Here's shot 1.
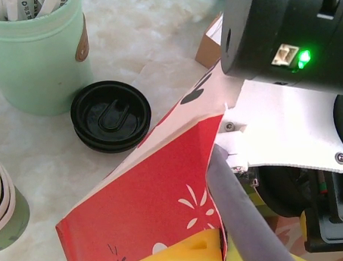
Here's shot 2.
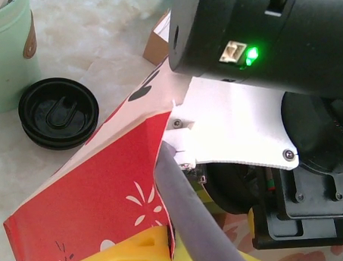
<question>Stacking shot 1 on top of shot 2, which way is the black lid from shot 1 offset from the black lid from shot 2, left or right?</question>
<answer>right</answer>
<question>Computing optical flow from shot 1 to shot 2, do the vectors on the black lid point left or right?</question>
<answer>left</answer>
